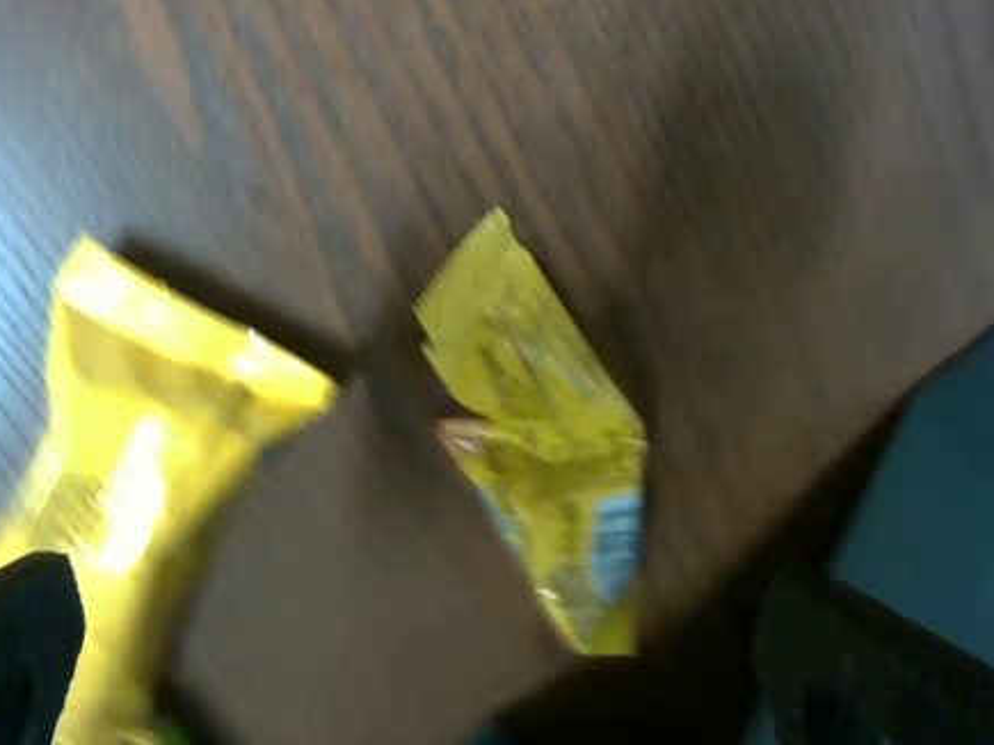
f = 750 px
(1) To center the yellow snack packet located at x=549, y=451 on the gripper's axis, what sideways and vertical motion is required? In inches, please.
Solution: right 1.4 in, down 1.4 in
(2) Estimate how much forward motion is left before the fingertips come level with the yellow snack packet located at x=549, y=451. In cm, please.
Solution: approx. 8.3 cm
